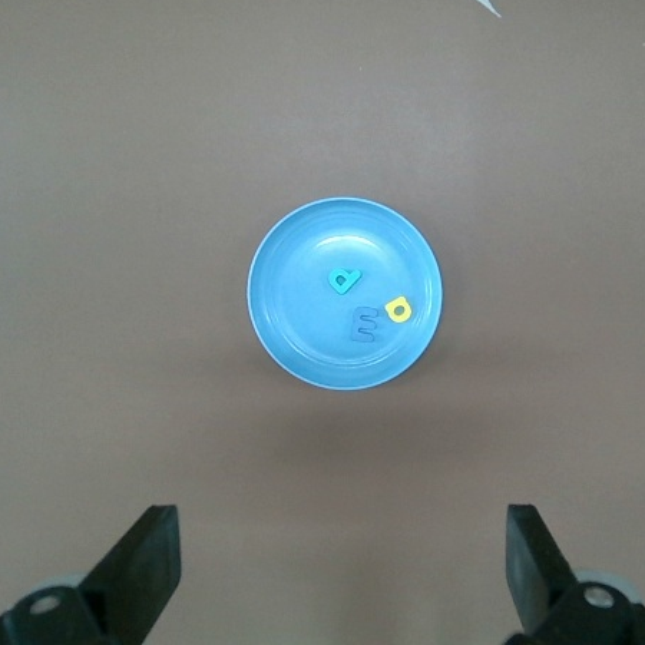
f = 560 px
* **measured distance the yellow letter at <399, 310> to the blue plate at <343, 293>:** 6 centimetres.
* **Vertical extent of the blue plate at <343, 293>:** 2 centimetres.
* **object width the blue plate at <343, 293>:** 20 centimetres.
